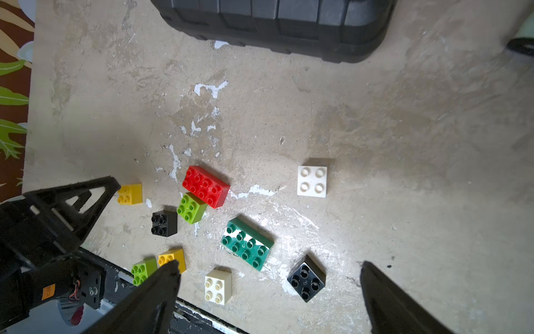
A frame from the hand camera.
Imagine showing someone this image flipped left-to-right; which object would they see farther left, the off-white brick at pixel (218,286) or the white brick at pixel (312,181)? The white brick
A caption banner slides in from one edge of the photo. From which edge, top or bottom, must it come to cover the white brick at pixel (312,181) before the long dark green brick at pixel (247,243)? Top
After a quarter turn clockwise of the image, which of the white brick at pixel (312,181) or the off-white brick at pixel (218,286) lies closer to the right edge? The white brick
